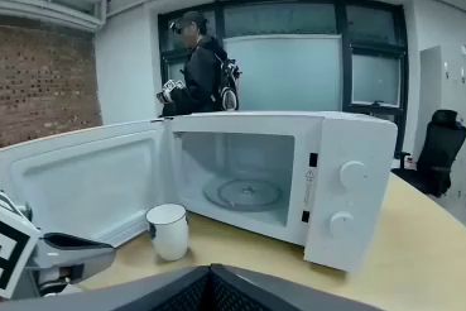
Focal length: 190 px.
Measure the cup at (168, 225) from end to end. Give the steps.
True span ≈ 10.8 cm
Edge pixels: (163, 203), (176, 259)
Apparent span = sqrt((176 - 163)^2 + (259 - 203)^2) = 57 px
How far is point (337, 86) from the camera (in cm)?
201.7
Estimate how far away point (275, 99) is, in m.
2.329
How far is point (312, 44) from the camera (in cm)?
196.1
